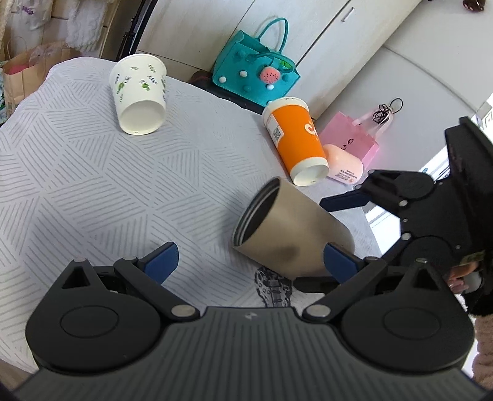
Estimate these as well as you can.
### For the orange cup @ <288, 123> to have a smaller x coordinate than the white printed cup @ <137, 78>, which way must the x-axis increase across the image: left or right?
Left.

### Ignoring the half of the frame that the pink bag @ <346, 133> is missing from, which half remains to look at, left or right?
Right.

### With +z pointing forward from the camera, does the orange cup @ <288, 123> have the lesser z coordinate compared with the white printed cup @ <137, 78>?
No.

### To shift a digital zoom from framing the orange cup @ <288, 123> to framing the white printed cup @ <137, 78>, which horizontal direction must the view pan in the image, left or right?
Left.

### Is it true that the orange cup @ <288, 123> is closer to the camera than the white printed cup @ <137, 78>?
No.

